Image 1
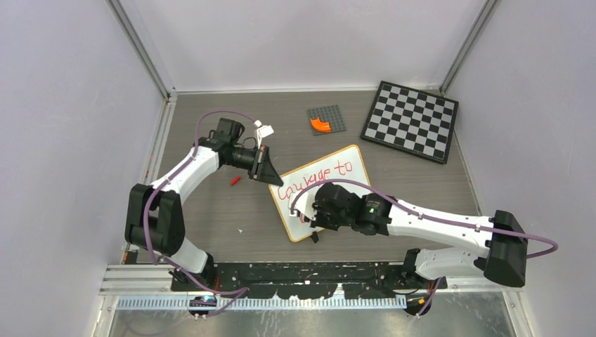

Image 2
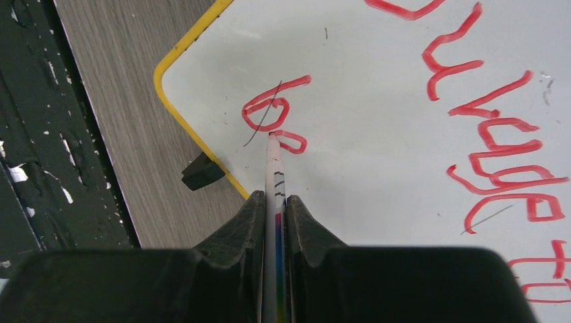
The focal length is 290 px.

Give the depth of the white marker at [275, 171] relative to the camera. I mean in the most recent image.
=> 6.0 inches
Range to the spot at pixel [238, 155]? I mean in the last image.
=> 8.1 inches
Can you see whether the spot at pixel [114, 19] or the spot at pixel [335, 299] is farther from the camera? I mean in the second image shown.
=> The spot at pixel [114, 19]
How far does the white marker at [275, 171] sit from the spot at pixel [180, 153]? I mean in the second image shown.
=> 4.7 inches
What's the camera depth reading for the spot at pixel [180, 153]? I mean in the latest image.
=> 9.4 inches
